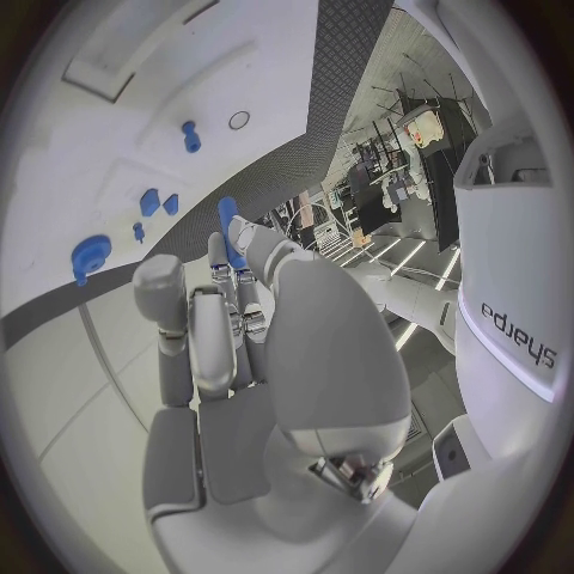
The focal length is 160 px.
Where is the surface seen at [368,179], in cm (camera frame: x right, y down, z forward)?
(137.1, -134.2, 209.8)

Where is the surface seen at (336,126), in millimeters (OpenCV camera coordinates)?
(100, -234, 226)

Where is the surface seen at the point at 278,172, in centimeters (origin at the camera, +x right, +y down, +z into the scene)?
(-0.9, -20.0, 31.9)

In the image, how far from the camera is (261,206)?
0.498 metres

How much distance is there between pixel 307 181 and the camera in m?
0.488

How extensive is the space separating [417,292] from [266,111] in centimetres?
45.1

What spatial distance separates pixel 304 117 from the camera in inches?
6.86

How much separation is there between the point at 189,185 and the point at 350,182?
7.514 ft

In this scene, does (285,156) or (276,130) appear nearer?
(276,130)

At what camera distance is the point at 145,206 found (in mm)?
130

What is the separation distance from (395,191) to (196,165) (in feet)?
9.766

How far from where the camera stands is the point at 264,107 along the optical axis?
0.416ft

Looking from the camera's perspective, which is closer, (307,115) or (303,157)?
(307,115)

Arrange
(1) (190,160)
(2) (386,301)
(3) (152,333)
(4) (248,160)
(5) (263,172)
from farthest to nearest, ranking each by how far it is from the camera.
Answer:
(3) (152,333), (2) (386,301), (5) (263,172), (4) (248,160), (1) (190,160)

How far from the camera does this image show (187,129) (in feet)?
0.316

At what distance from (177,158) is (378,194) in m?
3.624

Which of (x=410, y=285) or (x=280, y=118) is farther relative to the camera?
(x=410, y=285)

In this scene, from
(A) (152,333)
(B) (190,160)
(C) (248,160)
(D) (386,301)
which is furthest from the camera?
(A) (152,333)

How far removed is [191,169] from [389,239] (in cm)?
491.7

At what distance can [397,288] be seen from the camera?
374mm

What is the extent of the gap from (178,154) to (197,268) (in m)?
1.155

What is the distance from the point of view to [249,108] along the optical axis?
119 millimetres

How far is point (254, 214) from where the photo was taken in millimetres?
534
